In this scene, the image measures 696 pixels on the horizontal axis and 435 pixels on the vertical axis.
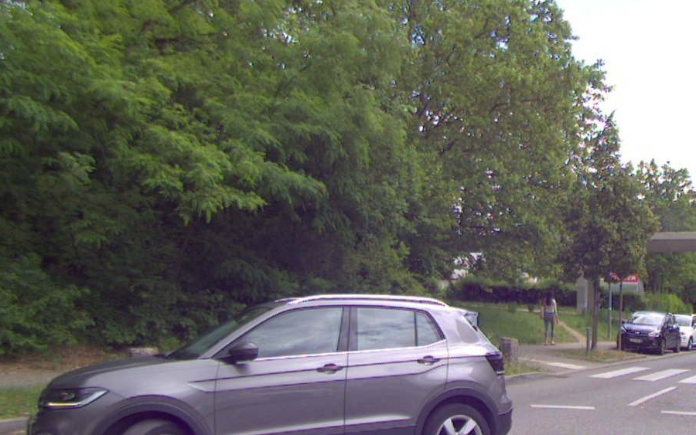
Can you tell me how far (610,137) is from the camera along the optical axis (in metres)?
22.6

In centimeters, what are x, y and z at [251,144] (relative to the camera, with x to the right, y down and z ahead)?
(-176, -131, 1533)

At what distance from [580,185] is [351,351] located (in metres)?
16.8

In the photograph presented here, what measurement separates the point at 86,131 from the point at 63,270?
3375 millimetres

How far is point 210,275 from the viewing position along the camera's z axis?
18.1 meters

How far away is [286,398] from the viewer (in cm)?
626

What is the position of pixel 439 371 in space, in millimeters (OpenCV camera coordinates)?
(801, 1295, 6586)

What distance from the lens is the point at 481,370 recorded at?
669 cm

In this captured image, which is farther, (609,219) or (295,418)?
(609,219)

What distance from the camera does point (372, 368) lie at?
6444mm

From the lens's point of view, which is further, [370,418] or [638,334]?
[638,334]

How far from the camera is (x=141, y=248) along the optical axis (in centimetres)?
1671

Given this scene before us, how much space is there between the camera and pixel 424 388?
6542mm

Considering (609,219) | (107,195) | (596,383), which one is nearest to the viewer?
(596,383)

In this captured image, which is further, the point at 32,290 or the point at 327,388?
the point at 32,290

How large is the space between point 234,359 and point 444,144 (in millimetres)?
23742

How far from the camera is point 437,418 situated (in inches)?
261

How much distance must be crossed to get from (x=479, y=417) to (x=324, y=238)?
42.9ft

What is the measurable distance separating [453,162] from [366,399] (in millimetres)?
20006

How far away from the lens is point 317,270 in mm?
19373

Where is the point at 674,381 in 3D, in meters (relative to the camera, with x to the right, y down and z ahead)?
(6.32, 3.03, 13.81)

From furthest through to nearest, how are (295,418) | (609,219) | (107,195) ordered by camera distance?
1. (609,219)
2. (107,195)
3. (295,418)

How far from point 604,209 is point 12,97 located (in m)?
16.1
